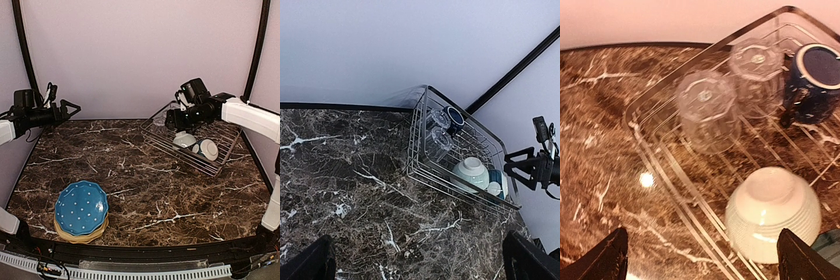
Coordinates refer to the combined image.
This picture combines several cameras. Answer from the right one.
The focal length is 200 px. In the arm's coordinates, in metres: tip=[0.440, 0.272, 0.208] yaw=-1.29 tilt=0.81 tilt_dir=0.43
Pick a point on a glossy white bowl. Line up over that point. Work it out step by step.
Glossy white bowl: pixel (772, 213)
Where the gripper would land: (725, 221)
Gap right in the image ~ 0.049 m
Gap up in the image ~ 0.012 m
Image right, in the arm's axes = (cos(yaw), sin(yaw)) = (cos(-1.29), sin(-1.29)) = (0.277, -0.961)
Image up, in the arm's axes = (-sin(yaw), cos(yaw)) = (0.961, 0.277)
Move = gap right * image right + gap up * image up = 0.049 * (0.277, -0.961) + 0.012 * (0.961, 0.277) = (0.025, -0.044) m
New position = tip + move = (0.440, 0.272) + (0.025, -0.044) = (0.465, 0.228) m
Length of the move = sqrt(0.025**2 + (-0.044)**2) = 0.051 m
Lined up already (within 0.02 m)? 0.051 >= 0.02, so no
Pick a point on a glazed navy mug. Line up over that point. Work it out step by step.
Glazed navy mug: pixel (815, 81)
Where the gripper would land: (725, 221)
Gap right in the image ~ 0.119 m
Gap up in the image ~ 0.147 m
Image right, in the arm's axes = (cos(yaw), sin(yaw)) = (cos(-1.29), sin(-1.29)) = (0.277, -0.961)
Image up, in the arm's axes = (-sin(yaw), cos(yaw)) = (0.961, 0.277)
Move = gap right * image right + gap up * image up = 0.119 * (0.277, -0.961) + 0.147 * (0.961, 0.277) = (0.174, -0.074) m
New position = tip + move = (0.440, 0.272) + (0.174, -0.074) = (0.614, 0.198) m
Length of the move = sqrt(0.174**2 + (-0.074)**2) = 0.189 m
Lined up already (within 0.02 m)? 0.189 >= 0.02, so no
